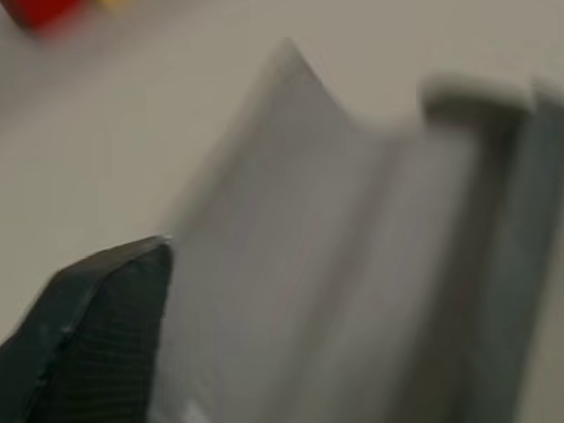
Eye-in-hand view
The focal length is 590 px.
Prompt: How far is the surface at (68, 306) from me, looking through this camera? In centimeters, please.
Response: 7.1 cm

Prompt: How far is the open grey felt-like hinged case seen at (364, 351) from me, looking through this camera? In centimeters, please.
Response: 17.5 cm

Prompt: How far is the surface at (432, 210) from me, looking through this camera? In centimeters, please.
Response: 20.1 cm

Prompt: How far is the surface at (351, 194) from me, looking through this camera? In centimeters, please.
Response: 21.8 cm

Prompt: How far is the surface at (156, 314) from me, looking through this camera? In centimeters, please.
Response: 9.3 cm

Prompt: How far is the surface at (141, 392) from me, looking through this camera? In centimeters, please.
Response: 8.4 cm

